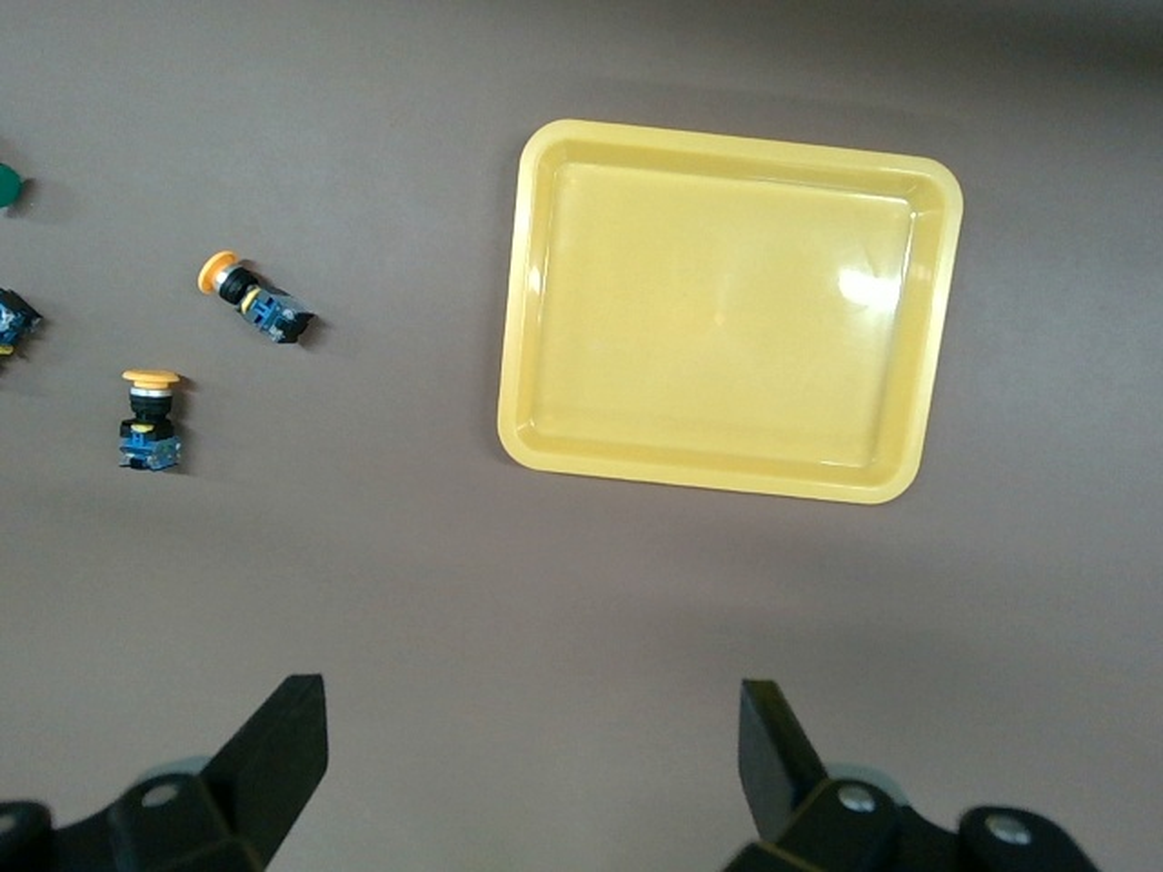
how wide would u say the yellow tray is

13 in

